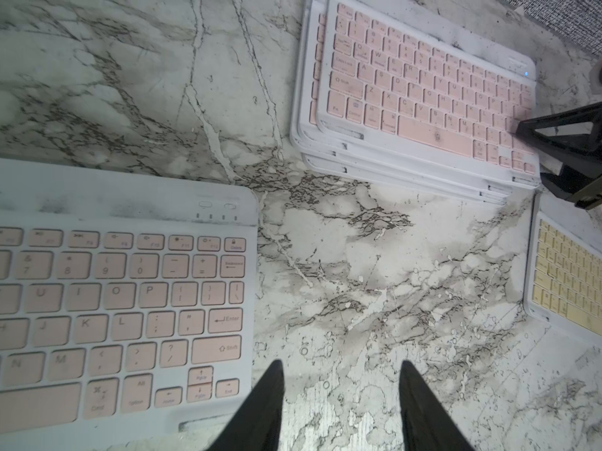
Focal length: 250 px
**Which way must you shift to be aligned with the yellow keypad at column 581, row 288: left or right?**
Right

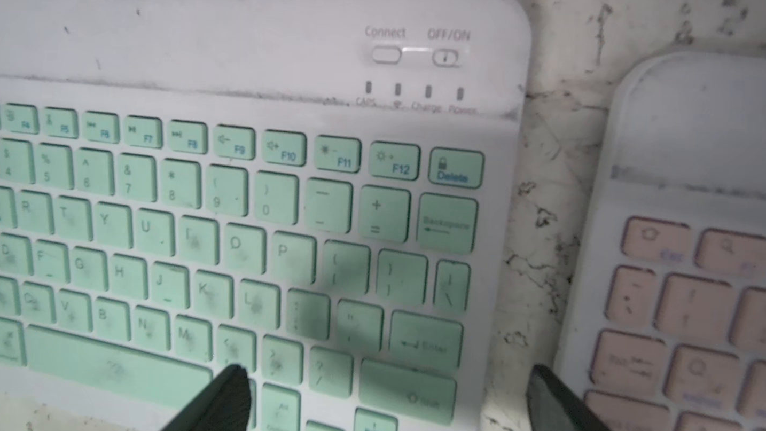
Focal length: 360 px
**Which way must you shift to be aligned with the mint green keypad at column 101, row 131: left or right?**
Left

